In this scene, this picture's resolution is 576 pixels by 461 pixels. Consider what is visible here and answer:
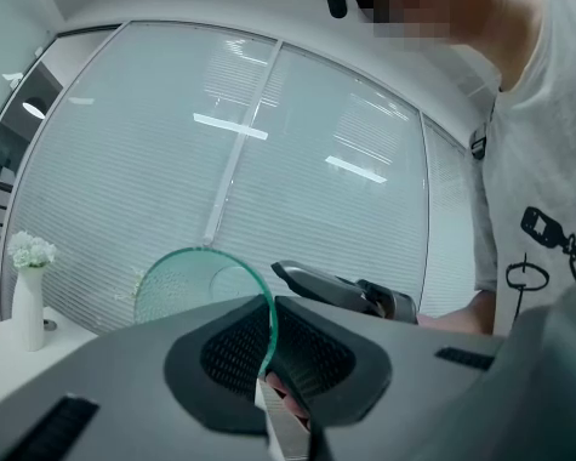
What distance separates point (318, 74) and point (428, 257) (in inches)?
47.78

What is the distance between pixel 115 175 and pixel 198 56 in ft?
2.452

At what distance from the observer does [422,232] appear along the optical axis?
0.923 meters

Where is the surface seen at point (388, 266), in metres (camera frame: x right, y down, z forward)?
(0.483, 0.178, 0.832)

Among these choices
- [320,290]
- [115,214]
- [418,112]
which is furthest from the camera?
[418,112]

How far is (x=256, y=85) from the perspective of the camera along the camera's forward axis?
2.338 feet

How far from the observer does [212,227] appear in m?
0.620

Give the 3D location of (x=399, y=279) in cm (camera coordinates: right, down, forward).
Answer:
(55.8, 25.3, 84.8)

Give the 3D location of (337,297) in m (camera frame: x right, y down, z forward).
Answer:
(0.042, 0.056, 0.149)

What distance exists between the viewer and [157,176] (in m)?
0.575

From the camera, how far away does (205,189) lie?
2.052ft

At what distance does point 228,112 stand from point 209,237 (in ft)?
1.780

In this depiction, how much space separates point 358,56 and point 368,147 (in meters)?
0.784

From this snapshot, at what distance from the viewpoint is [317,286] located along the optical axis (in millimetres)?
146

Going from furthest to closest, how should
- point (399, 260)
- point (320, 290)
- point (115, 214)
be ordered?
1. point (399, 260)
2. point (115, 214)
3. point (320, 290)

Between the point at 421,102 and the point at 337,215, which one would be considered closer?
the point at 337,215

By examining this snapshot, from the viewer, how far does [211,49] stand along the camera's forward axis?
66.1 cm

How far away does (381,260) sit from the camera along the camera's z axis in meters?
0.822

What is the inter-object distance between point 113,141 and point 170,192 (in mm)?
384

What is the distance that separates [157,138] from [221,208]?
410mm

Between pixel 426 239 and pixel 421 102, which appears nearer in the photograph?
pixel 426 239

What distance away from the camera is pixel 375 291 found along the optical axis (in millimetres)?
187
